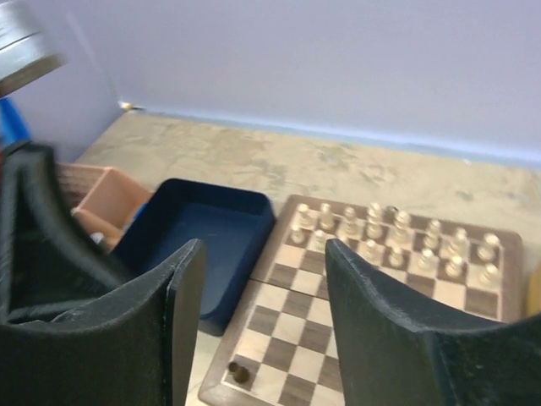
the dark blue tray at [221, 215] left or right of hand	left
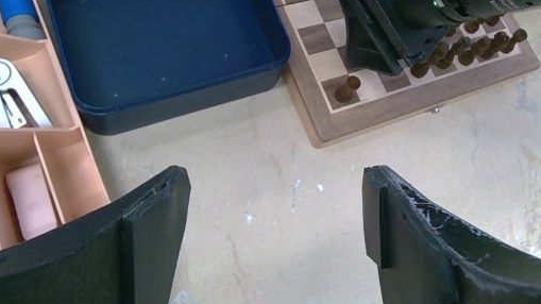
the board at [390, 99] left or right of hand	right
